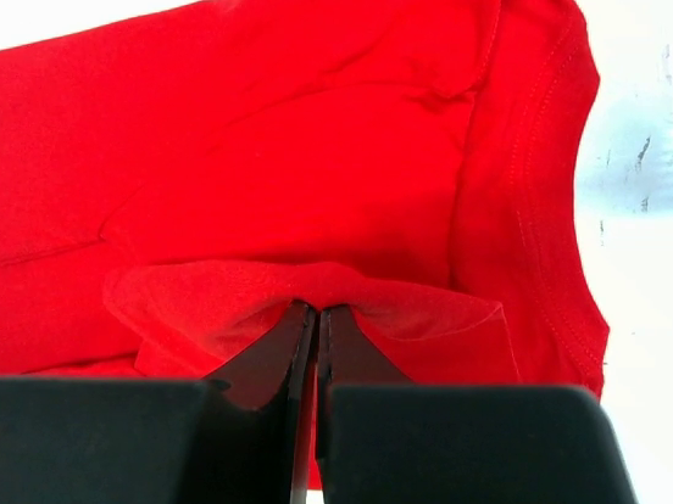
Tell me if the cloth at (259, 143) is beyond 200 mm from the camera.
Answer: Yes.
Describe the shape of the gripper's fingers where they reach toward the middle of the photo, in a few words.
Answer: Tapered, narrowing to a point
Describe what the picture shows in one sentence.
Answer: A dark gripper with its fingers together is at a raised fold of a red piece of fabric, possibly a garment, lying on a white surface with some dark scuff marks.
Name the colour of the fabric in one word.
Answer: Red
